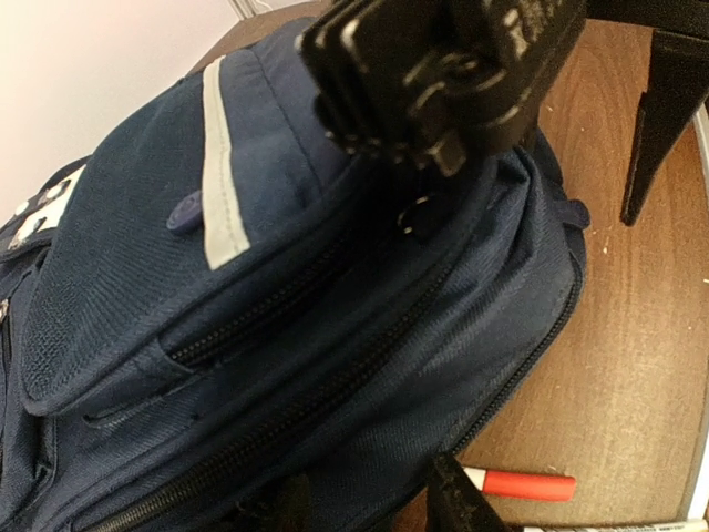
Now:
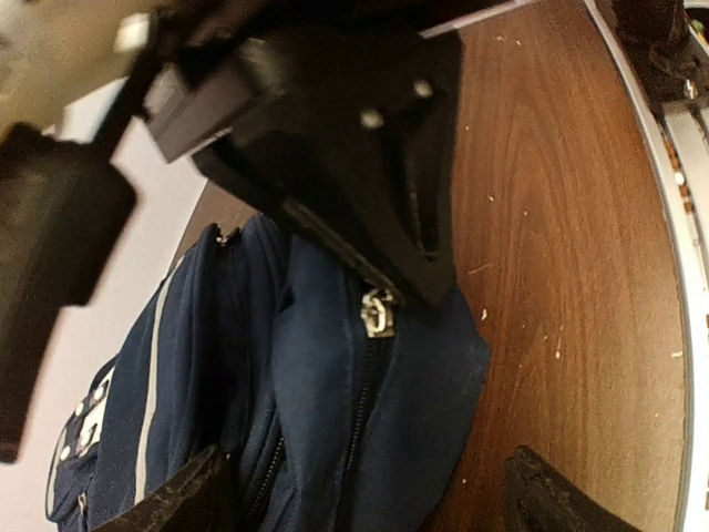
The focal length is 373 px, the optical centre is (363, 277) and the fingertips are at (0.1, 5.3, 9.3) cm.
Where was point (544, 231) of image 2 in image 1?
[599, 147]
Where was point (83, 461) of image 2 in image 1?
[19, 253]
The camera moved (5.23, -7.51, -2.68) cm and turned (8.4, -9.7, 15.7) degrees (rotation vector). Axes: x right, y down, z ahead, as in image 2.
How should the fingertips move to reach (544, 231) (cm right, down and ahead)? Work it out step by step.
Match in image 1: (599, 147)
Lens distortion: too large to triangulate
Depth by eye ≈ 22.5 cm
Right of the camera ≈ 11.9 cm
Down from the camera ≈ -3.1 cm
Offset = (right, down, depth) - fingertips = (11.9, -3.1, 22.5) - (0.1, 5.3, 9.3) = (11.8, -8.4, 13.2) cm
Between the fingers? no
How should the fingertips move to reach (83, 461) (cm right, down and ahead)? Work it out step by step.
Match in image 1: (19, 253)
Lens distortion: too large to triangulate
Depth by eye ≈ 20.7 cm
Right of the camera ≈ -21.6 cm
Down from the camera ≈ 14.2 cm
Offset = (right, down, depth) - fingertips = (-21.6, 14.2, 20.7) - (0.1, 5.3, 9.3) = (-21.7, 8.9, 11.4) cm
Between the fingers? no
